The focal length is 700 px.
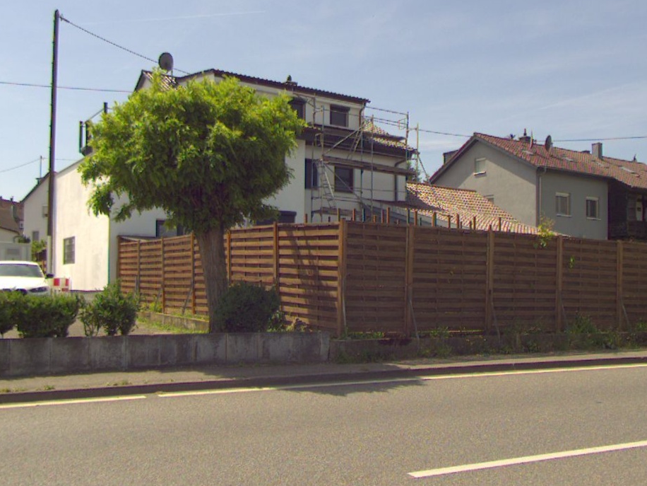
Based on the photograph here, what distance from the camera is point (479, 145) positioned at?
4386cm

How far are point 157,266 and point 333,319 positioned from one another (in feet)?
24.5

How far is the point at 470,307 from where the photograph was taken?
502 inches

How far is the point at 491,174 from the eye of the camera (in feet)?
141

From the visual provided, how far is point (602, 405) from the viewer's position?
26.2 feet

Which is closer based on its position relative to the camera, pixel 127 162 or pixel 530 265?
pixel 127 162

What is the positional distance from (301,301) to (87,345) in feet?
13.0

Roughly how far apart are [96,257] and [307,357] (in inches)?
489

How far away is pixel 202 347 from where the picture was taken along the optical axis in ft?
33.1

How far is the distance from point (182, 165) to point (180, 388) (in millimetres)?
3150

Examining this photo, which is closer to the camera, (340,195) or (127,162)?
(127,162)

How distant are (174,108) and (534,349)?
284 inches

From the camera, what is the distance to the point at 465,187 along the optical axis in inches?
1495

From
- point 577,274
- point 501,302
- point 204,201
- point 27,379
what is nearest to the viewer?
point 27,379

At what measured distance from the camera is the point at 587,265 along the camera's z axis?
14.6 m

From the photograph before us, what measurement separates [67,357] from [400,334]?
5.28 m

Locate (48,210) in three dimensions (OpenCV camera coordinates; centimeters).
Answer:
(-1051, -120, 2606)

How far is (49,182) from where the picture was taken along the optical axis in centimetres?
2622

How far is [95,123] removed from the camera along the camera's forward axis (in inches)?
415

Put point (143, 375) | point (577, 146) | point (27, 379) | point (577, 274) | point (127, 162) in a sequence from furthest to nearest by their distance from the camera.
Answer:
point (577, 146) > point (577, 274) > point (127, 162) > point (143, 375) > point (27, 379)

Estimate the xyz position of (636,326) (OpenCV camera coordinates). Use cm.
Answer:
(653, 169, 1490)

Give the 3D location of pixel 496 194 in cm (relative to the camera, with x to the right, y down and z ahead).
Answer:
(1032, -274, 4262)

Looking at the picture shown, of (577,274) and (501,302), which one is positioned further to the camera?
(577,274)
